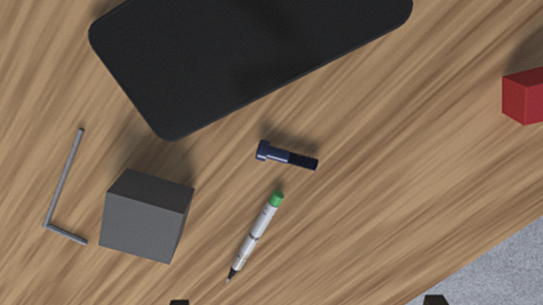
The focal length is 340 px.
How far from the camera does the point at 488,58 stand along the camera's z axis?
0.178 meters

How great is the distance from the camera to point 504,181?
21.0 cm

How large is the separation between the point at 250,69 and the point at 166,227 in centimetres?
10.3

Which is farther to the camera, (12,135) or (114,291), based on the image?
(114,291)

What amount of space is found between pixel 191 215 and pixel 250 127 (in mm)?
76

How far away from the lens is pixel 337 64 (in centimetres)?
18.3

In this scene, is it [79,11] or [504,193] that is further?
[504,193]

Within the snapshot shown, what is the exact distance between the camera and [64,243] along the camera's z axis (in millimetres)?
246

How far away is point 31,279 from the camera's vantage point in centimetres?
26.4

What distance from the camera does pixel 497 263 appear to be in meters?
1.310

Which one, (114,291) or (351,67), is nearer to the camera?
(351,67)

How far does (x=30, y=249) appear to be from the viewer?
250mm

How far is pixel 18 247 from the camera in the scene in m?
0.250

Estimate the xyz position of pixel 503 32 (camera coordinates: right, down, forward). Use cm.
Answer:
(11.7, -6.1, 17.3)

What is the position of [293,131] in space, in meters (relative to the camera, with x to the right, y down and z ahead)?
(0.013, -0.012, 0.201)

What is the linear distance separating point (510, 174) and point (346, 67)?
0.123m

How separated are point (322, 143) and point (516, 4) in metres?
0.118
